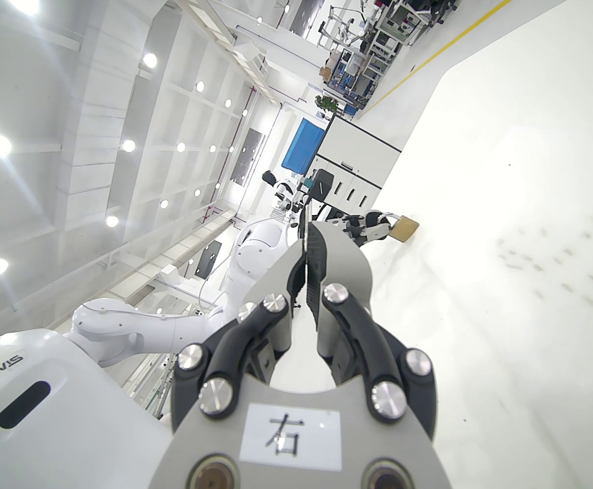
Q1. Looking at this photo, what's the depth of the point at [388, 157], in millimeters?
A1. roughly 1819 millimeters

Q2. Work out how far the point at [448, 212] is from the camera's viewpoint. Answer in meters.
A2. roughly 0.335 meters

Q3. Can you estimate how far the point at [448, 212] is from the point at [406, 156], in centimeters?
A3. roughly 28.2 centimeters

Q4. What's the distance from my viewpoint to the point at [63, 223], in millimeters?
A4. roughly 2808 millimeters

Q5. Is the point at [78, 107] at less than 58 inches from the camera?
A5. nope

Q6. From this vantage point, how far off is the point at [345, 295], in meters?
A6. roughly 0.085 meters

